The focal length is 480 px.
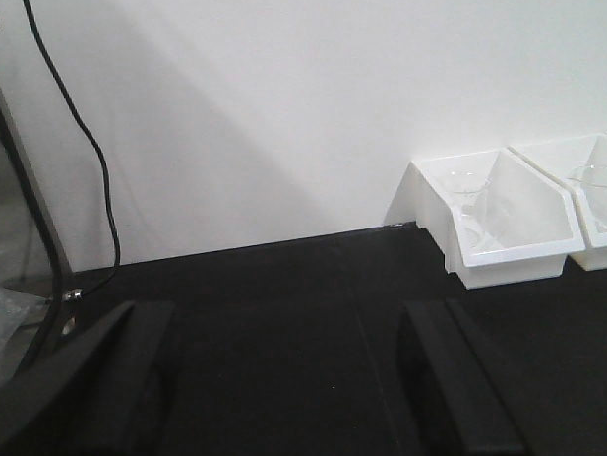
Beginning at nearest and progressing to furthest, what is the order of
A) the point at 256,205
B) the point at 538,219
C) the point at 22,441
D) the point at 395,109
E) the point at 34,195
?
the point at 22,441 → the point at 34,195 → the point at 538,219 → the point at 395,109 → the point at 256,205

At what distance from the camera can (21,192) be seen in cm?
59.6

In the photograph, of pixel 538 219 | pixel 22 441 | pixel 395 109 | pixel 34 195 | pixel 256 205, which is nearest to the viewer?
pixel 22 441

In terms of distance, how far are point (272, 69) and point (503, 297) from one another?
444 mm

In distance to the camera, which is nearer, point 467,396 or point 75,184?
point 467,396

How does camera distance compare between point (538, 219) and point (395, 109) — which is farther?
point (395, 109)

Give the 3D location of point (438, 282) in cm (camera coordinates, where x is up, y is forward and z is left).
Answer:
(-7.4, 67.8, -18.6)

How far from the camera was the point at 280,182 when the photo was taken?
784 millimetres

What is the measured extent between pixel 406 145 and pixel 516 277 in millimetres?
259

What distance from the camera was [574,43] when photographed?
723 millimetres

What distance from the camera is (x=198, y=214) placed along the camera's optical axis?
2.613 feet

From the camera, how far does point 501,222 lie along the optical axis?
2.498ft

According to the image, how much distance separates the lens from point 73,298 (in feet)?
2.18

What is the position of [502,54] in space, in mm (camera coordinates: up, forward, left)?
(257, 721, -294)

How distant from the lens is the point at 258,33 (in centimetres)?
67.8

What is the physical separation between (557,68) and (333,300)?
1.600 feet

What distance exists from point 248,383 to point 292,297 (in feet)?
0.52

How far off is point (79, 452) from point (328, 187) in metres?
0.73

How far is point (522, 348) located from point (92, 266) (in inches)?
25.99

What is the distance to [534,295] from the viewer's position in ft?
2.07

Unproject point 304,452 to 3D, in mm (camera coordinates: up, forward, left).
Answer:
(-212, 472, -1)

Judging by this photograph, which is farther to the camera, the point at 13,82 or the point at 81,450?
the point at 13,82

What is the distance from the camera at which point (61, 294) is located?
64.0cm
